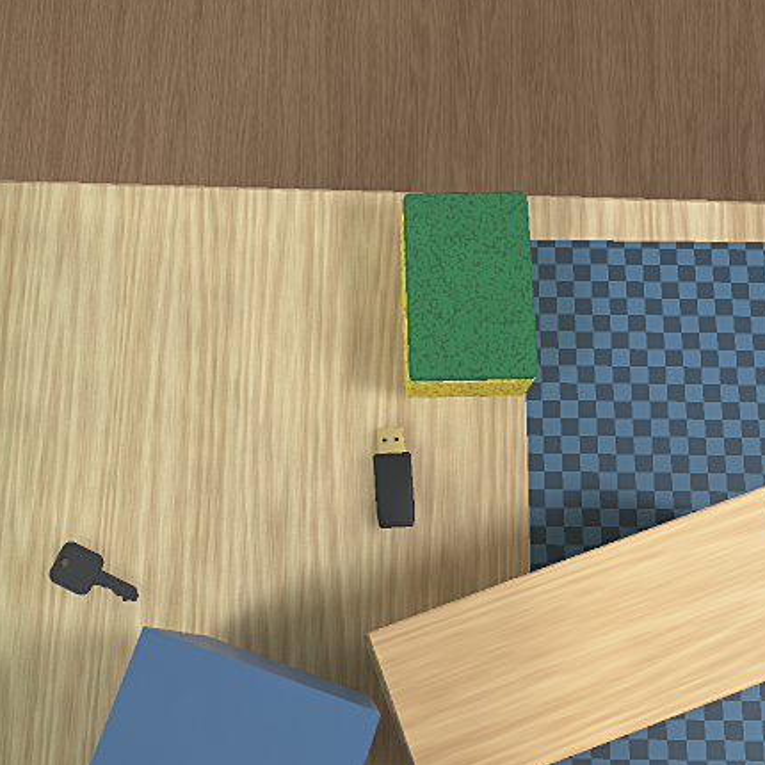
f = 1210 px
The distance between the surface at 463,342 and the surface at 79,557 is 20 cm.
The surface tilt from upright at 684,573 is 90 deg.
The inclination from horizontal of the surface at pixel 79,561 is 0 deg.
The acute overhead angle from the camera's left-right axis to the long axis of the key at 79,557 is 25 deg.
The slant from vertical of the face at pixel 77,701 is 90 deg.
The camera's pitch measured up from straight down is 13 deg.
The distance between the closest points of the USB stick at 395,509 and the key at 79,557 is 11 cm.
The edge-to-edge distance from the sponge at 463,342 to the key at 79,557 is 15 cm.
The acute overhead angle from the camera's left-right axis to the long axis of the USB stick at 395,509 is 86 deg.
